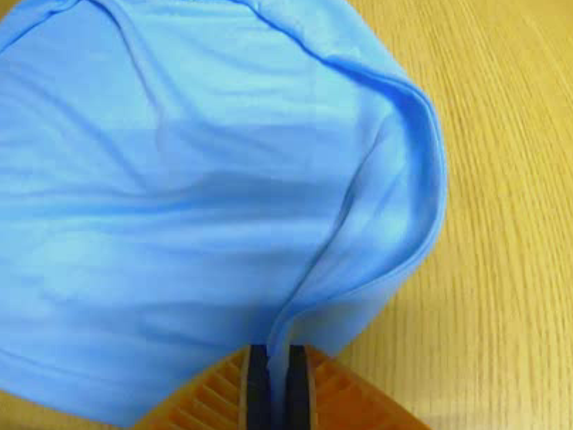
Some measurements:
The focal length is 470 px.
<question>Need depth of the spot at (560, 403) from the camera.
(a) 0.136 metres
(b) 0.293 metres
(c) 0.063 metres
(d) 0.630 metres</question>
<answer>a</answer>
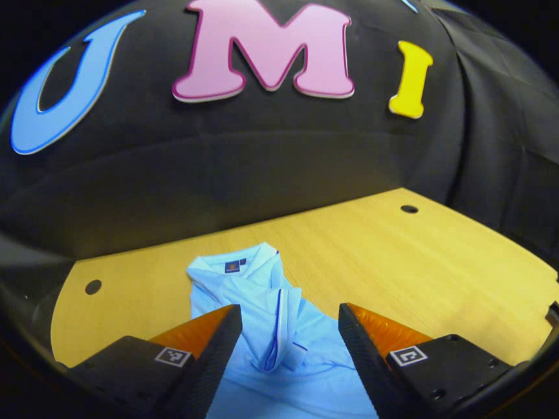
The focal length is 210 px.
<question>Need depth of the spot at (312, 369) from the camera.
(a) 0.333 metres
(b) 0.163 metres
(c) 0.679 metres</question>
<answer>b</answer>
